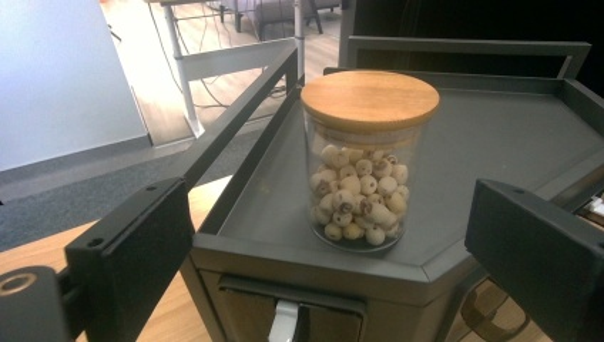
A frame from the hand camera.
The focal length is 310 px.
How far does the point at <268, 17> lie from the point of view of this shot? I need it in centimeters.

Approx. 285.3 centimeters.

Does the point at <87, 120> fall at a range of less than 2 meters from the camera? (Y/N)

Y.

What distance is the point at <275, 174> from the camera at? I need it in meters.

Approx. 0.245 meters.

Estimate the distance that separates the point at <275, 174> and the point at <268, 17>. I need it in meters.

Approx. 2.983 meters.

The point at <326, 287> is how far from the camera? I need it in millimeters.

Approx. 159 millimeters.

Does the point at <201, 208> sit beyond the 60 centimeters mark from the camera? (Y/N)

N.

